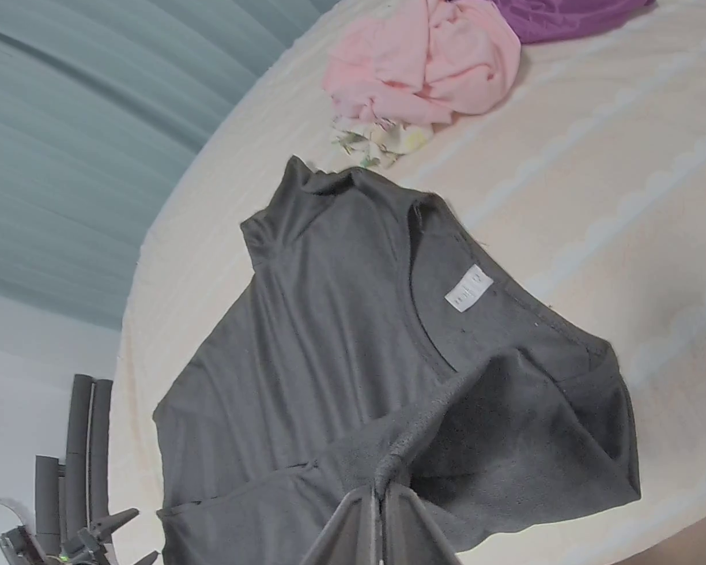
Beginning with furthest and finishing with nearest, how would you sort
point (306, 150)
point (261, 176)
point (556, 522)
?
point (261, 176), point (306, 150), point (556, 522)

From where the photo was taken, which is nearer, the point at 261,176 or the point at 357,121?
the point at 357,121

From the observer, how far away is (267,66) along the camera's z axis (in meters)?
1.255

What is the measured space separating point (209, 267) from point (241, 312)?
207 mm

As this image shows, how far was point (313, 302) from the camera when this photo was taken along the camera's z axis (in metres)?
0.295

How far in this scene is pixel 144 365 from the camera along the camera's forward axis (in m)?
0.659

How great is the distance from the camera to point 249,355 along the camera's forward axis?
33.6 cm

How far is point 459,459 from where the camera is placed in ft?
0.456

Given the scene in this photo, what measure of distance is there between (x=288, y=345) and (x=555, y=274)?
0.247 meters

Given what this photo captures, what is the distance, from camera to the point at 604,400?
0.115m

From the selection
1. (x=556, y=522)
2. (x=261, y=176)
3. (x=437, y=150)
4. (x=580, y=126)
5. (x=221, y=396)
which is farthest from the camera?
(x=261, y=176)

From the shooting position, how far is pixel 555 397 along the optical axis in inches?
5.05

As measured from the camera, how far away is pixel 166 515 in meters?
0.340

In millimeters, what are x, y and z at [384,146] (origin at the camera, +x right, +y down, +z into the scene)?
(30, -135, 289)

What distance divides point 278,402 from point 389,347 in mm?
133

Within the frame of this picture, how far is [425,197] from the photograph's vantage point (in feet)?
0.759

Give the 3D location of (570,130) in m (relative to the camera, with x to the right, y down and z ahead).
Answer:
(0.167, -0.127, 0.193)

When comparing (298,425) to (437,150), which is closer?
(298,425)

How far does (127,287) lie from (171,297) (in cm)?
177.6

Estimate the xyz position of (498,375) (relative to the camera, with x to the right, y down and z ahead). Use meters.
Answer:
(0.079, 0.049, 0.146)

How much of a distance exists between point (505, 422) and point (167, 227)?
1.186 metres

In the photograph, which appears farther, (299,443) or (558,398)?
(299,443)

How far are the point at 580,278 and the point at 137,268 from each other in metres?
1.587
